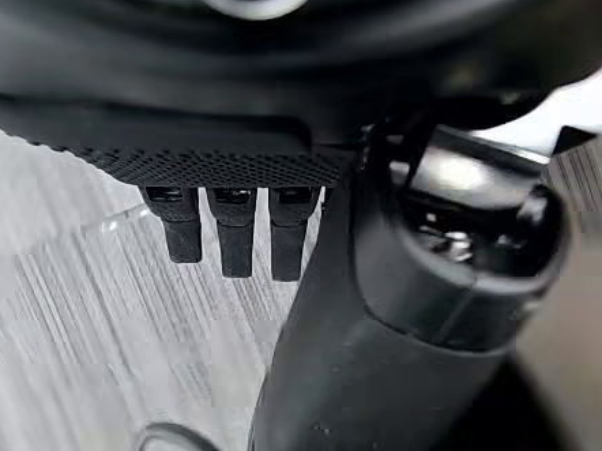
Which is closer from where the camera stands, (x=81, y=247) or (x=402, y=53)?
(x=402, y=53)

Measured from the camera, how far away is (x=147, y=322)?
1.866 ft

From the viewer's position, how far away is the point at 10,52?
50 millimetres

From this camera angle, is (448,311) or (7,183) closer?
(448,311)

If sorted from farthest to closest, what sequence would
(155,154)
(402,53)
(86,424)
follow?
1. (86,424)
2. (155,154)
3. (402,53)

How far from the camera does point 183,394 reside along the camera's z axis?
0.562 meters

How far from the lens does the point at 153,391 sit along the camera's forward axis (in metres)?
0.564

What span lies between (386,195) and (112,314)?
1.960 feet

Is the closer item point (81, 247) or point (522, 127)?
point (522, 127)

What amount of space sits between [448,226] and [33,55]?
0.060m

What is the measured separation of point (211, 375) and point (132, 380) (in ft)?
0.388

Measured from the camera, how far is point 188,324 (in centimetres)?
56.6

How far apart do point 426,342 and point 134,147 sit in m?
0.059

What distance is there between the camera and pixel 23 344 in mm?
576

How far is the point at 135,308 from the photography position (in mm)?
570

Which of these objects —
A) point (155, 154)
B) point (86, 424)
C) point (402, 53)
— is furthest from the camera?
point (86, 424)

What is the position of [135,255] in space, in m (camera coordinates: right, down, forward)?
(-0.236, 0.043, 0.575)

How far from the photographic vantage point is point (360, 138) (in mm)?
64

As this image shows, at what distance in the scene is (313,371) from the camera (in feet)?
0.290

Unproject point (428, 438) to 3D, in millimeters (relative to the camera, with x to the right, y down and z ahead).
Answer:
(30, 49, 93)

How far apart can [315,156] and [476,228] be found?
27 mm

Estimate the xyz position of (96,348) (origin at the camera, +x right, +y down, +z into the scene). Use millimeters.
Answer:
(-299, 178, 571)

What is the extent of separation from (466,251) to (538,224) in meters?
0.011
